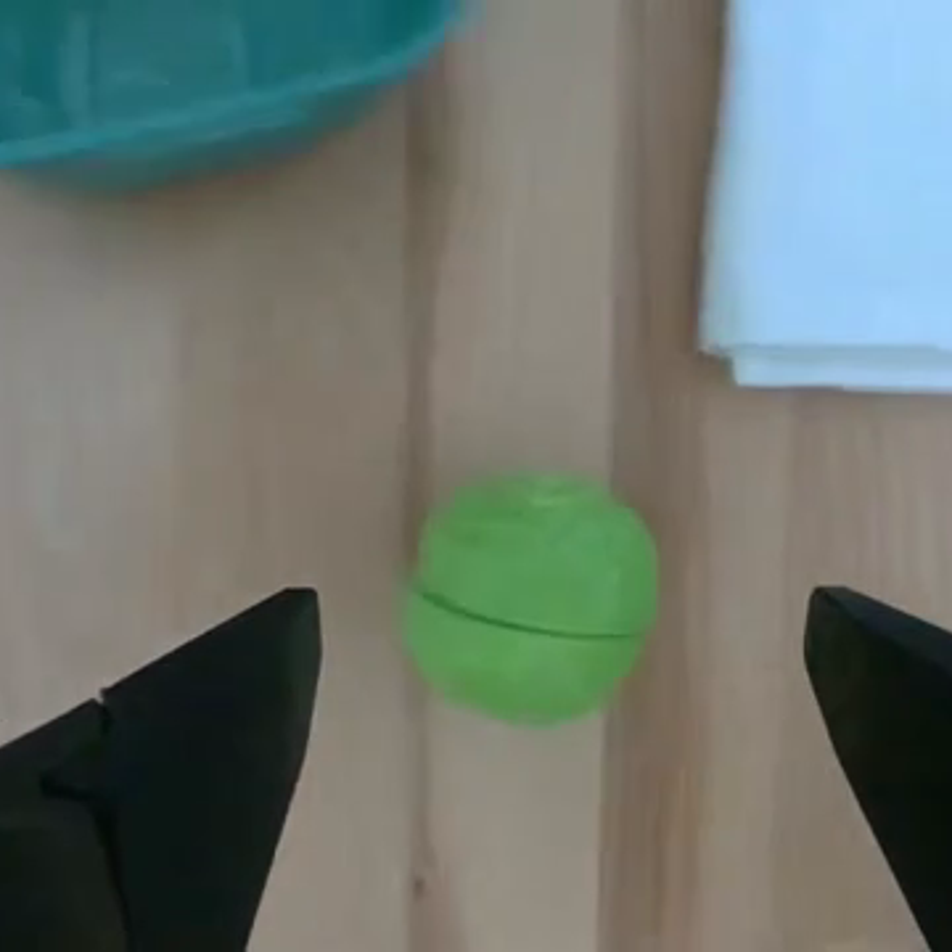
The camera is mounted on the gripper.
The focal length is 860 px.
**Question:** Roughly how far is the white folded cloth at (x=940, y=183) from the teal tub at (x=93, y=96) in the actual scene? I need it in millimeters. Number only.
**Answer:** 179

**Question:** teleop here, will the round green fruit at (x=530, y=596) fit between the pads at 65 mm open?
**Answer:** Yes.

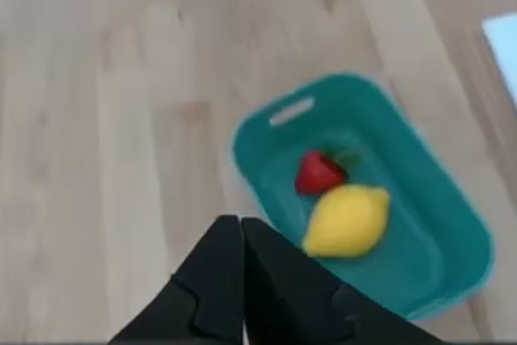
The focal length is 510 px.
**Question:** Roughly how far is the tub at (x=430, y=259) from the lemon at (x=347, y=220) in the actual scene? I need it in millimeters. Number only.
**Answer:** 65

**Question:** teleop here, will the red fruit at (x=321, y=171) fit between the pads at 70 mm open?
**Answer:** Yes.

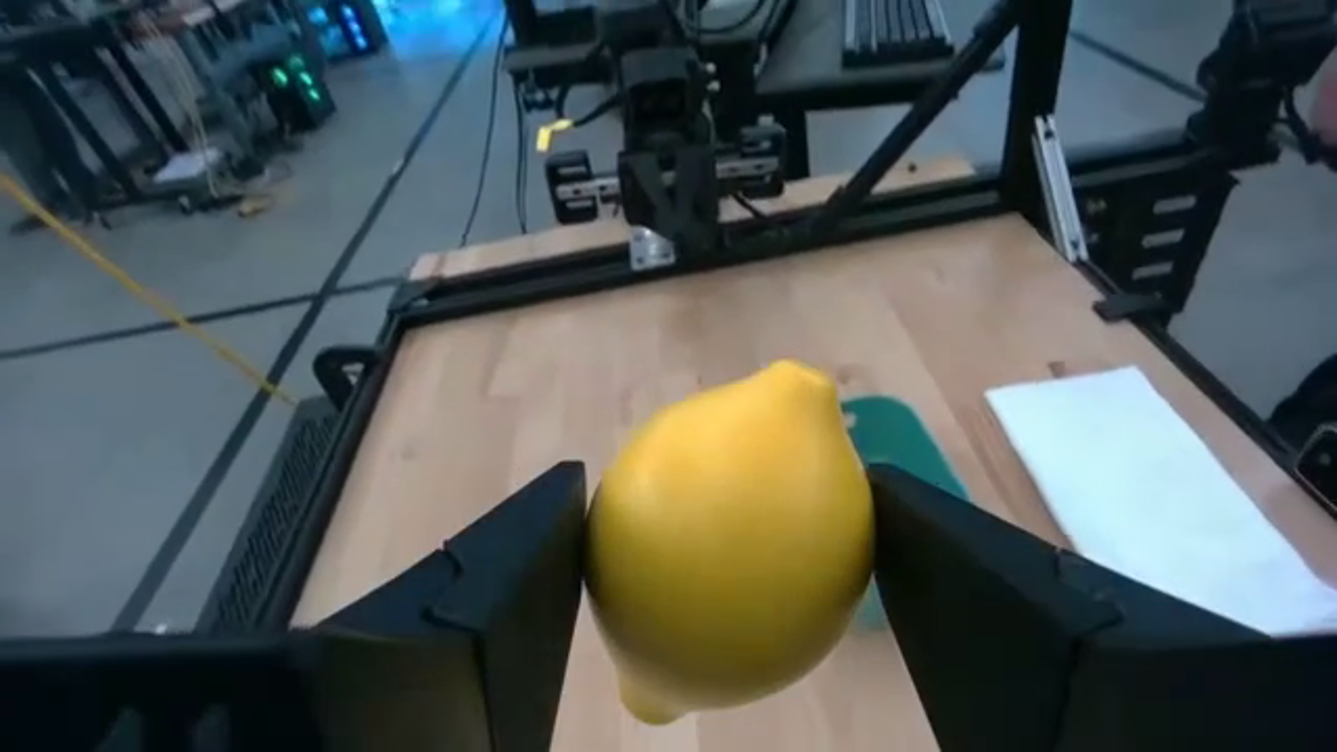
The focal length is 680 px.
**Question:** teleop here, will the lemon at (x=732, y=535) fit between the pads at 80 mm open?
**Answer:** Yes.

